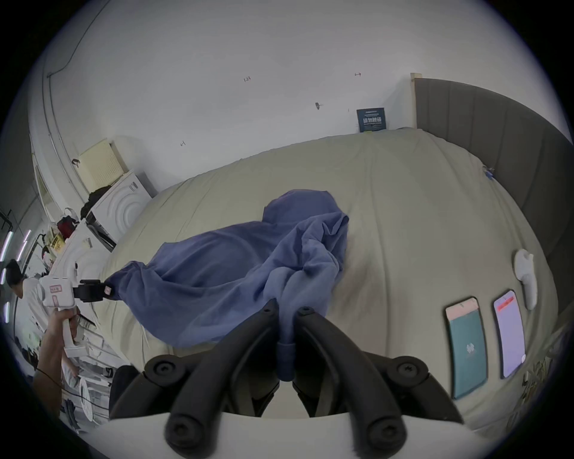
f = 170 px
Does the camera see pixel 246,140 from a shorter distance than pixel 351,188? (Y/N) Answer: N
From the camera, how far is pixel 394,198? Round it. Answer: Maybe 0.36 m.
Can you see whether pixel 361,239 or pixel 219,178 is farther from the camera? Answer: The more distant is pixel 219,178.
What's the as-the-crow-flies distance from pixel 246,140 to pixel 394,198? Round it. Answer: 0.96 m
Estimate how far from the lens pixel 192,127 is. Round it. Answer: 0.92 m from the camera.
